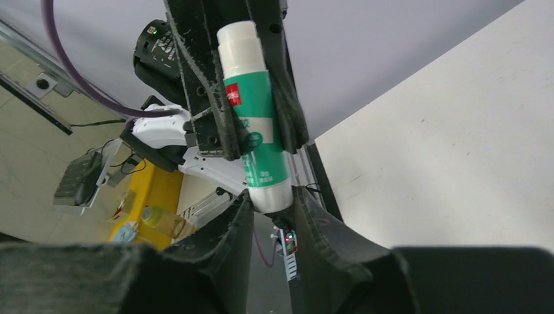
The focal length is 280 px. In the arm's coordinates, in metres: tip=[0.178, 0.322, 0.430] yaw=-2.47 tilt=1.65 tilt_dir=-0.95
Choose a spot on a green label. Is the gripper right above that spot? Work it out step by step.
Green label: pixel (249, 86)
Where the gripper would land: (275, 193)
Offset right in the image ~ 0.026 m, ignoring height (the point only appears left of the landing spot because of the viewpoint)
Offset up in the image ~ 0.011 m
Image right, in the arm's axes = (cos(yaw), sin(yaw)) = (cos(-2.47), sin(-2.47)) = (-0.783, -0.622)
Image up, in the arm's axes = (-sin(yaw), cos(yaw)) = (0.622, -0.783)
Move = offset right * image right + offset up * image up = 0.026 * (-0.783, -0.622) + 0.011 * (0.622, -0.783) = (-0.014, -0.025) m
New position = tip + move = (0.178, 0.322) + (-0.014, -0.025) = (0.164, 0.297) m
Length of the move = sqrt((-0.014)**2 + (-0.025)**2) = 0.029 m
Lined up (within 0.02 m)? 0.029 >= 0.02, so no
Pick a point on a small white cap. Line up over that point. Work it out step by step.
Small white cap: pixel (241, 53)
Where the gripper would land: (275, 193)
Offset right in the image ~ 0.030 m, ignoring height (the point only appears left of the landing spot because of the viewpoint)
Offset up in the image ~ 0.020 m
Image right, in the arm's axes = (cos(yaw), sin(yaw)) = (cos(-2.47), sin(-2.47)) = (-0.783, -0.622)
Image up, in the arm's axes = (-sin(yaw), cos(yaw)) = (0.622, -0.783)
Move = offset right * image right + offset up * image up = 0.030 * (-0.783, -0.622) + 0.020 * (0.622, -0.783) = (-0.011, -0.034) m
New position = tip + move = (0.178, 0.322) + (-0.011, -0.034) = (0.167, 0.288) m
Length of the move = sqrt((-0.011)**2 + (-0.034)**2) = 0.036 m
Lined up before moving (within 0.02 m)? 0.036 >= 0.02, so no
